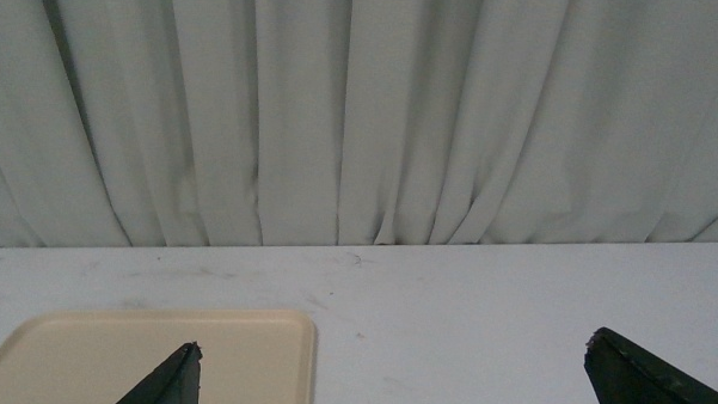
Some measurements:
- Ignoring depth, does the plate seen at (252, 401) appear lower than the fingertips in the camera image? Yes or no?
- yes
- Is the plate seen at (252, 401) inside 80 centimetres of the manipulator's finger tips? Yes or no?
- yes
